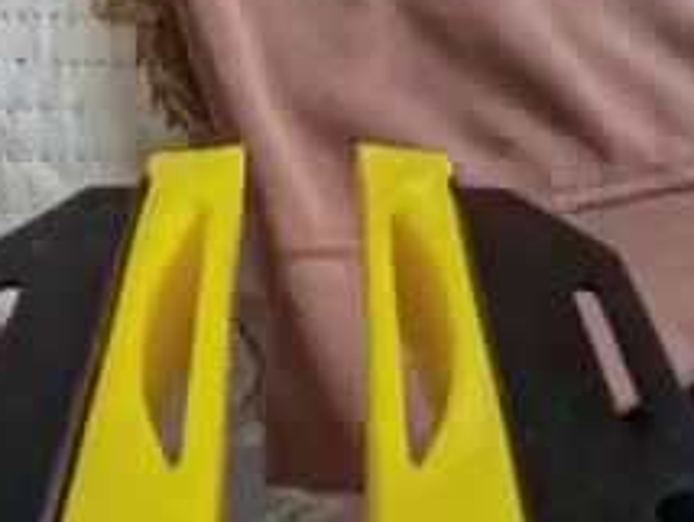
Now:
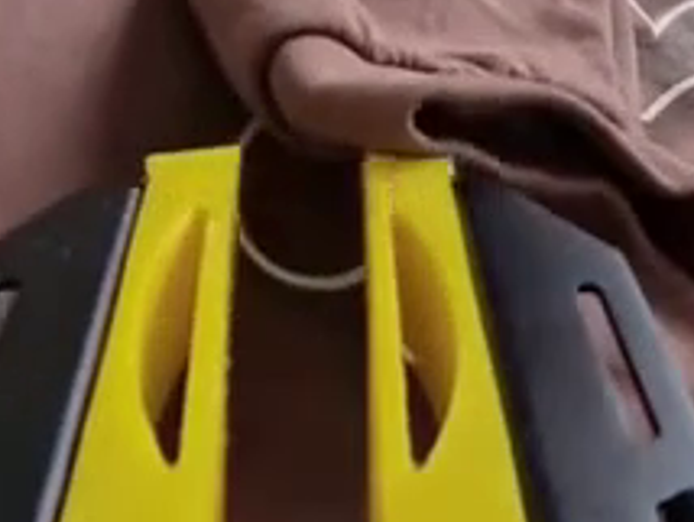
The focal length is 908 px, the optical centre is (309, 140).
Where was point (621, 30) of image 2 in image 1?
out of view
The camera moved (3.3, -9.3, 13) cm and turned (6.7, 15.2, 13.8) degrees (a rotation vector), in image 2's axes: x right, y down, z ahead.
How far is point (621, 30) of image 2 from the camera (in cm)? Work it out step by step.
Match in image 1: out of view, so can't triangulate
Depth ≈ 35.8 cm
